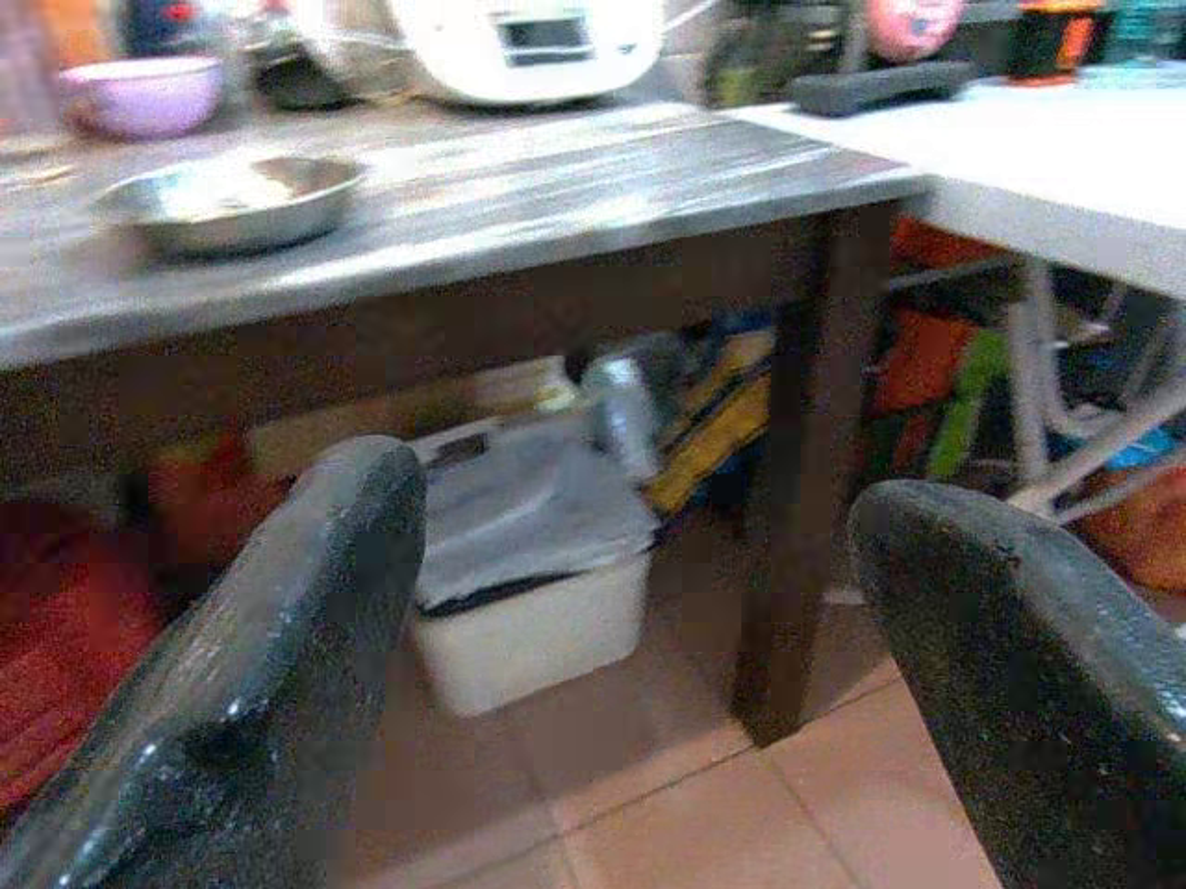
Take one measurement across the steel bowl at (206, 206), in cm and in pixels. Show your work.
Actual size ~ 14.8 cm
Edge pixels: (97, 210), (347, 203)
Size in the image = sqrt((347 - 97)**2 + (210 - 203)**2) = 250 px
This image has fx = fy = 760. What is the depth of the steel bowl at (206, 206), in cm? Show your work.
Distance = focal length * actual size / size in the image = 760 * 14.8 / 250 = 45.0 cm
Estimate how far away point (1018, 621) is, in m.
0.07
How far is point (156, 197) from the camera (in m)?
0.49
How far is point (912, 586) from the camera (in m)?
0.09
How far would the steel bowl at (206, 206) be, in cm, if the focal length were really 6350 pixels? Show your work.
Distance = focal length * actual size / size in the image = 6350 * 14.8 / 250 = 375.9 cm
